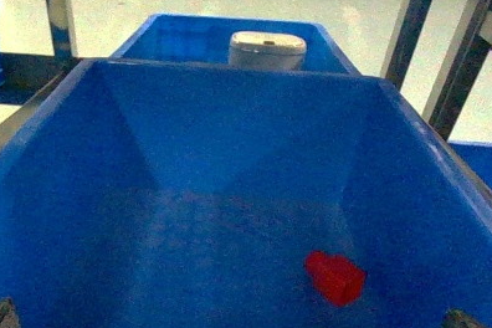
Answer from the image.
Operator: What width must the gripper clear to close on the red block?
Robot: roughly 0.045 m
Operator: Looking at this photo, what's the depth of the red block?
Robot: Its depth is about 0.485 m.
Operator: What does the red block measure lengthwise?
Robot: I'd say 0.064 m.
